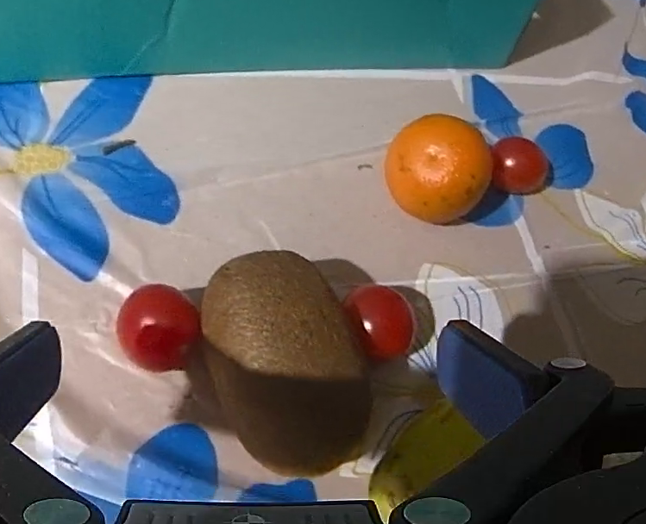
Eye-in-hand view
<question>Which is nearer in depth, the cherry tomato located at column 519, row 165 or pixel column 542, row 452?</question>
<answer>Pixel column 542, row 452, by the look of it.</answer>
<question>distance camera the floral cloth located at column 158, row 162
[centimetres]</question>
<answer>It's roughly 24.3 centimetres from the lens.</answer>
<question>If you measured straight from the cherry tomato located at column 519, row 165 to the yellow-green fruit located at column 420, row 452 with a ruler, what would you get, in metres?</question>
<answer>That's roughly 0.148 metres.</answer>
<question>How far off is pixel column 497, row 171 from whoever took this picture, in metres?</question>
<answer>It's about 0.268 metres away.</answer>
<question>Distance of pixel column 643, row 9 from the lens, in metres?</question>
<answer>That's 0.404 metres.</answer>
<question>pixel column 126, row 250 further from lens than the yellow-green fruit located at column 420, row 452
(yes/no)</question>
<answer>Yes</answer>
